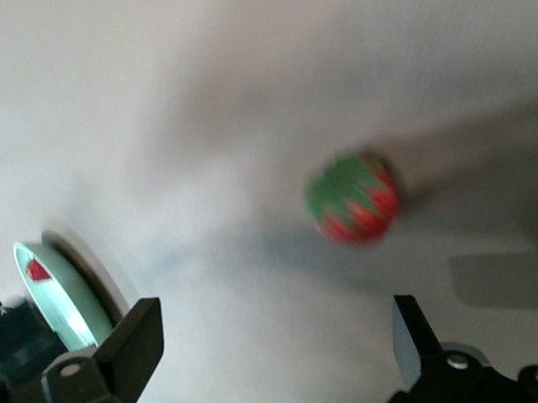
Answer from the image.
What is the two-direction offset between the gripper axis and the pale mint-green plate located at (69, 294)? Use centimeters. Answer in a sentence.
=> To line the gripper up with the pale mint-green plate located at (69, 294) in its own frame, it should move 21.1 centimeters left and 9.9 centimeters down.
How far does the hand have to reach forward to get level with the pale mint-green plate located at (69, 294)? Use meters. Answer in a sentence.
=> Along where the gripper points, the separation between its tips and the pale mint-green plate located at (69, 294) is 0.225 meters.
